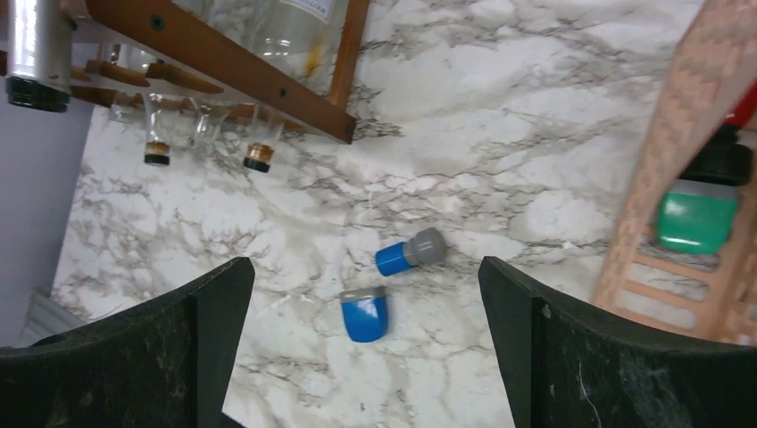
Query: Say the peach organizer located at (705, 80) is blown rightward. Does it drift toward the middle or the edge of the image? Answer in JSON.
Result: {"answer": "the edge"}
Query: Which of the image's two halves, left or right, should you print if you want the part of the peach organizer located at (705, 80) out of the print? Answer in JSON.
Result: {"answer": "left"}
